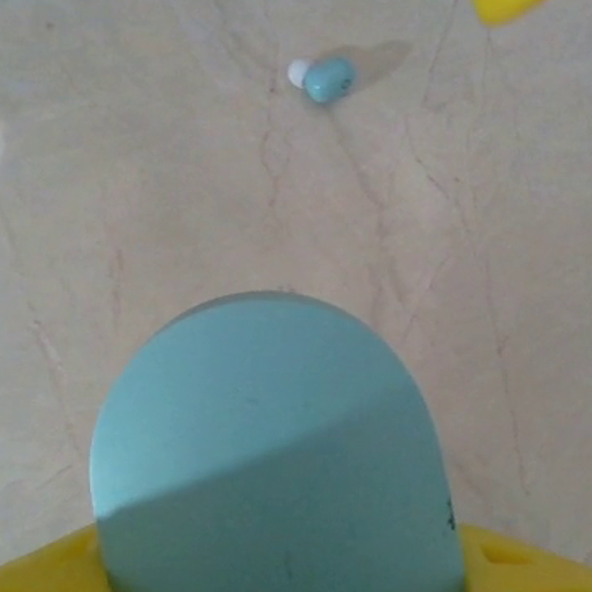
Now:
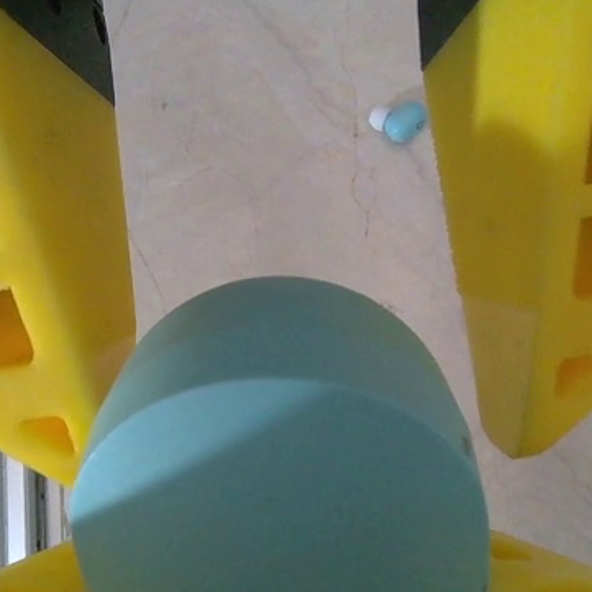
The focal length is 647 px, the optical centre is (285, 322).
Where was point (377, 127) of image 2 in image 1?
[297, 82]
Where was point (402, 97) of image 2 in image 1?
[330, 54]
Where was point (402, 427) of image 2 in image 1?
moved
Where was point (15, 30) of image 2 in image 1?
out of view
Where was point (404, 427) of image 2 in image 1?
moved
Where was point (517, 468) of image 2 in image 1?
hidden
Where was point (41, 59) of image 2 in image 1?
out of view
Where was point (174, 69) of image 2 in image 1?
out of view
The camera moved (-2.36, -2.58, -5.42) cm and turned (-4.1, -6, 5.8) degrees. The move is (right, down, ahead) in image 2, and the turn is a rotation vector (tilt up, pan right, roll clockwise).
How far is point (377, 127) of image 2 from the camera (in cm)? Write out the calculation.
Same point in image 1: (297, 82)
Lens distortion: small
Corrected for the turn = (297, 82) rotated by (4.1, 6, -5.8) degrees = (339, 23)
Shift in y = 23 - 127 = -104 px
Pixels from centre = 23 - 322 = -299 px
Depth = (focal length × move down - pixels from centre × move ahead) / shift = (647 × (-2.58) - (-299) × (-5.42)) / (-104) = (-1669.26 - 1620.58) / (-104) = -3289.84 / (-104) = 31.6 cm
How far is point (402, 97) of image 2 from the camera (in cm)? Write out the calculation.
Same point in image 1: (330, 54)
Lens distortion: small
Corrected for the turn = (330, 54) rotated by (4.1, 6, -5.8) degrees = (370, -12)
Shift in y = -12 - 97 = -109 px
Pixels from centre = -12 - 322 = -334 px
Depth = (focal length × move down - pixels from centre × move ahead) / shift = (647 × (-2.58) - (-334) × (-5.42)) / (-109) = (-1669.26 - 1810.28) / (-109) = -3479.54 / (-109) = 31.9 cm
